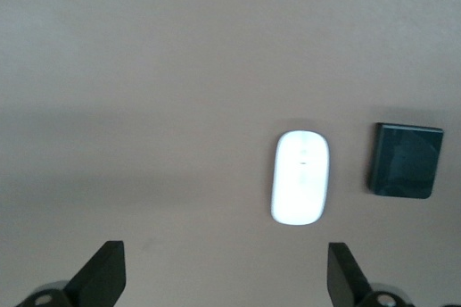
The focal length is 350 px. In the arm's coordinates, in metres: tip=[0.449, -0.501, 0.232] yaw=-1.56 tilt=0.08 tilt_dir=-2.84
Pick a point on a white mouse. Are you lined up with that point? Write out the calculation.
White mouse: at (301, 158)
Spot straight below the gripper: (234, 151)
Error right in the picture: about 0.075 m
Error up in the picture: about -0.006 m
Picture right, in the arm's axes = (cos(yaw), sin(yaw)) = (cos(-1.56), sin(-1.56)) = (0.011, -1.000)
Picture up, in the arm's axes = (-sin(yaw), cos(yaw)) = (1.000, 0.011)
Move = error right * picture right + error up * picture up = 0.075 * (0.011, -1.000) + (-0.006) * (1.000, 0.011) = (-0.005, -0.075) m
New position = tip + move = (0.449, -0.501) + (-0.005, -0.075) = (0.444, -0.576) m
Distance to move = sqrt((-0.005)^2 + (-0.075)^2) = 0.075 m
Lined up (within 0.02 m)? 0.075 >= 0.02, so no
